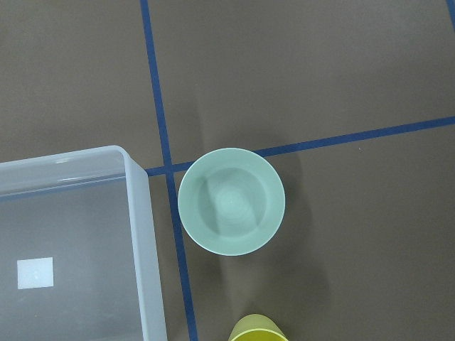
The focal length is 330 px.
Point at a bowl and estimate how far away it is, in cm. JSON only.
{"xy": [231, 201], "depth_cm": 40.9}
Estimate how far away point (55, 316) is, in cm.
39.8
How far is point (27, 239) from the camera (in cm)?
41.0
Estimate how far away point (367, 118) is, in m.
0.420
